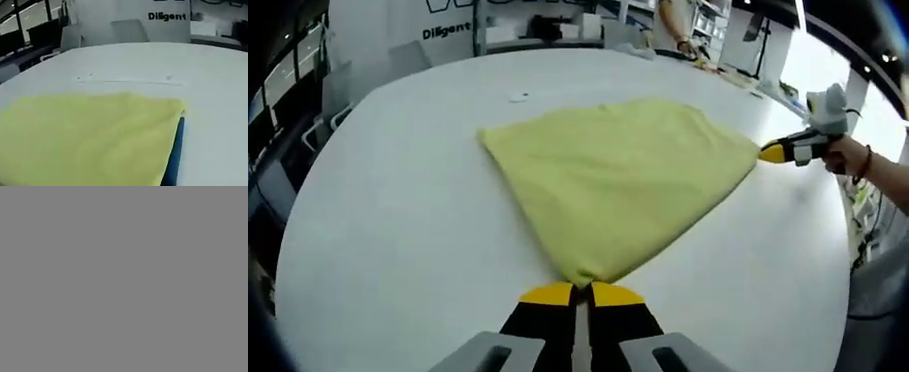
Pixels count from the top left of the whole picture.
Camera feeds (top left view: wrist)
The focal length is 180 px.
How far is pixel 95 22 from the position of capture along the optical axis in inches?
98.57

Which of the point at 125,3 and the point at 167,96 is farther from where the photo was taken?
the point at 125,3

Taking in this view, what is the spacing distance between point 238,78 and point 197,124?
25.2 centimetres

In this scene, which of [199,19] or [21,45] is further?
[21,45]

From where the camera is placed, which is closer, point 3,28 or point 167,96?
point 167,96

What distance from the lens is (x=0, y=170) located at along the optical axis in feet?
0.56

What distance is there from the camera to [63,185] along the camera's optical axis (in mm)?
139

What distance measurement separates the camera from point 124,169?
14.5 centimetres

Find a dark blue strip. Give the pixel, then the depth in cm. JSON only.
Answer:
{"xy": [171, 175], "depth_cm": 13.5}

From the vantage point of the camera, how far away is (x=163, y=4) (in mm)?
2293

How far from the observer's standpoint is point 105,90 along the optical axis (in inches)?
13.90

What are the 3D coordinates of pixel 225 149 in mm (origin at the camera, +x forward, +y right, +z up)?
(168, 112, -56)

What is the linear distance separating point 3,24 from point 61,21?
109.49 inches

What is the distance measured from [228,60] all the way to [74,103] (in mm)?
531

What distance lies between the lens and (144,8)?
7.853ft

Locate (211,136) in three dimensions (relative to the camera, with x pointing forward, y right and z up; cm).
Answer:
(19.2, 10.4, -4.6)

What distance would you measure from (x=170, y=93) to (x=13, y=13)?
189.73 inches

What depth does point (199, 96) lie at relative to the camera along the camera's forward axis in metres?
0.29
